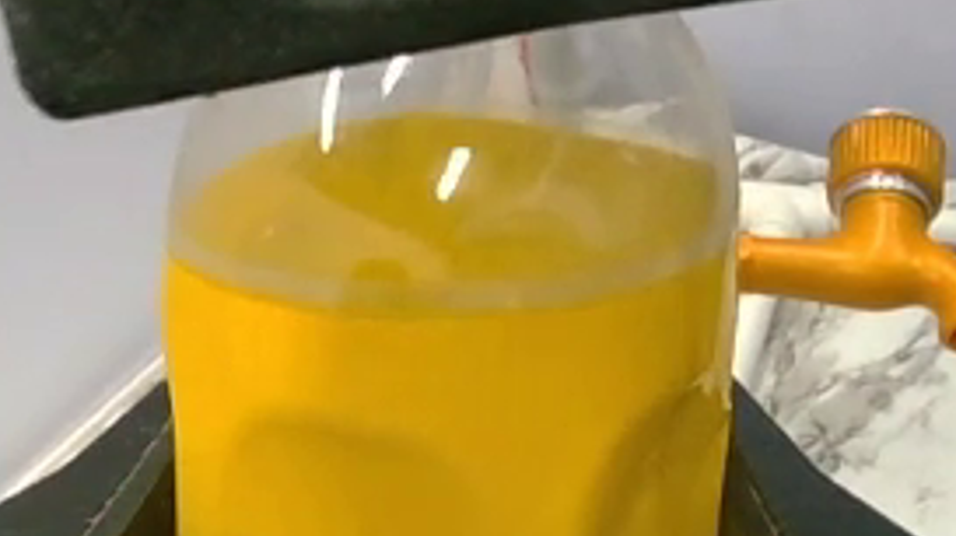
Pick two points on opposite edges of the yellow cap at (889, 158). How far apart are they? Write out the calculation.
Actual span ≈ 3.7 cm
Edges: (830, 150), (944, 166)
Span in pixels = sqrt((944 - 830)^2 + (166 - 150)^2) = 115 px
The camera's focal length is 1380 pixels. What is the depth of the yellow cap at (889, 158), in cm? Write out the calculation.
Depth = focal length * actual span / span in pixels = 1380 * 3.7 / 115 = 44.4 cm
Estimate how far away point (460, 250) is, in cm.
8.9
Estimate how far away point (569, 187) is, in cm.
9.1
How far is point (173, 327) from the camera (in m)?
0.10
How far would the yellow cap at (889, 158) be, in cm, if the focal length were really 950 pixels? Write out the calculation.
Depth = focal length * actual span / span in pixels = 950 * 3.7 / 115 = 30.6 cm
